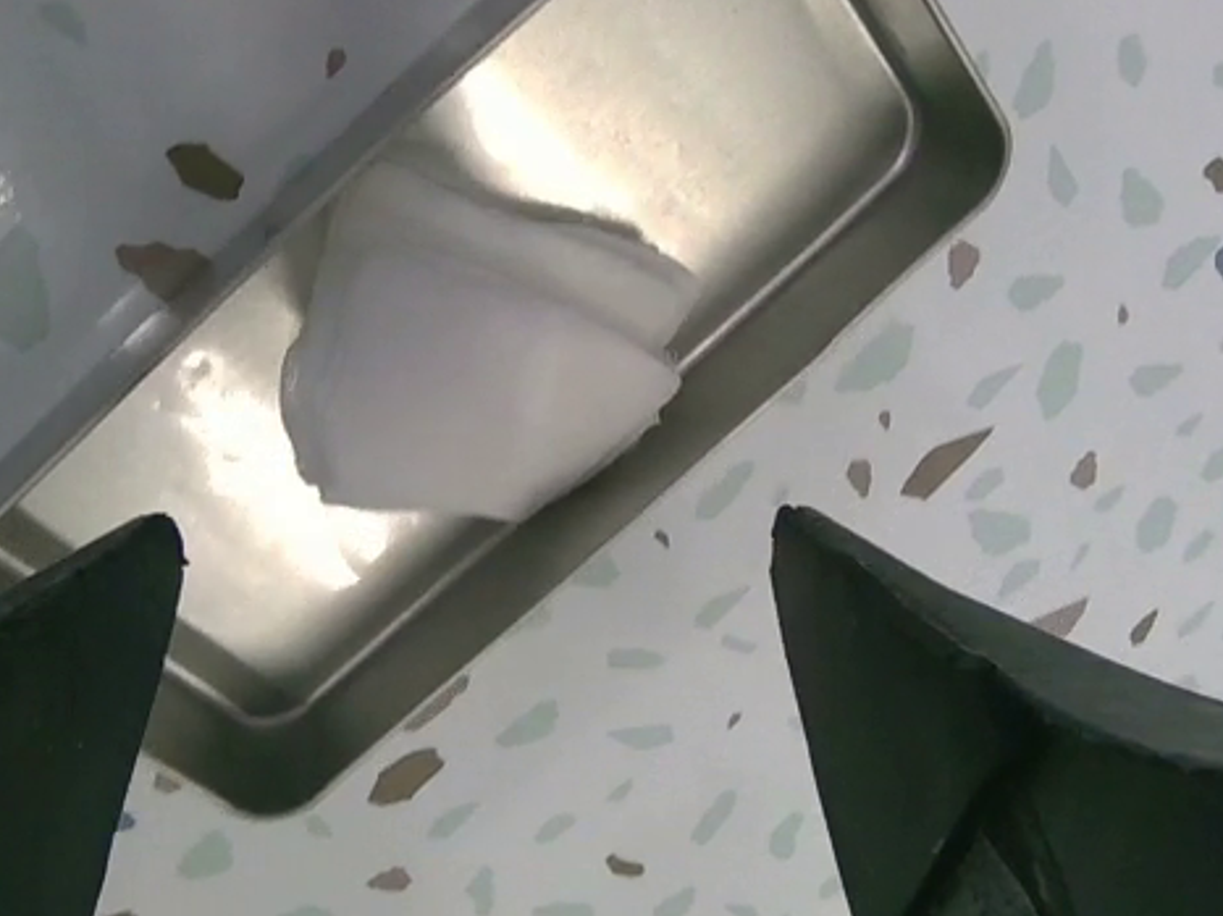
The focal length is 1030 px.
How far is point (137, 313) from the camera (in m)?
0.189
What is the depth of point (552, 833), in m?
0.268
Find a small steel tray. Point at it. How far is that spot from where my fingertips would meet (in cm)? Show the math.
Where the fingertips would meet: at (477, 527), depth ≈ 14.8 cm
Small steel tray: at (717, 66), depth ≈ 19.7 cm
Forward = object depth - fingertip depth = 19.7 - 14.8 = 4.9 cm
Right of the fingertips ≈ 4.4 cm
Down from the fingertips ≈ -8.1 cm
Total distance = √(forward² + right² + down²) = √(4.9² + 4.4² + (-8.1)²) = 10.4 cm
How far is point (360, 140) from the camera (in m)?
0.187
